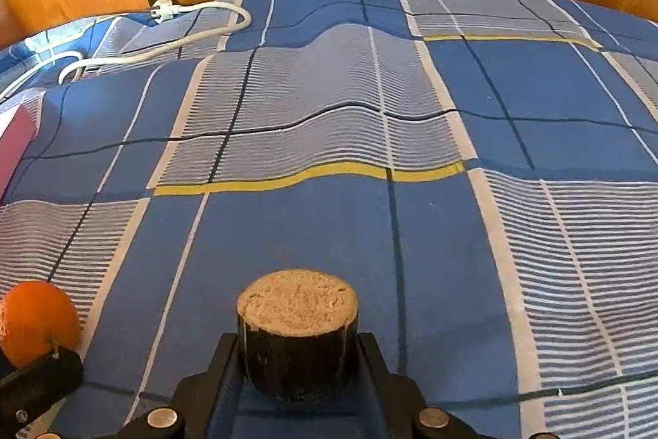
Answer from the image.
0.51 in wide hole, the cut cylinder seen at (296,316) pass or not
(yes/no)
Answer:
No.
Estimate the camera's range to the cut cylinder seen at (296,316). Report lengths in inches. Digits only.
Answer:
4
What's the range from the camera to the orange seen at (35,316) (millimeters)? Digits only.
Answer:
127
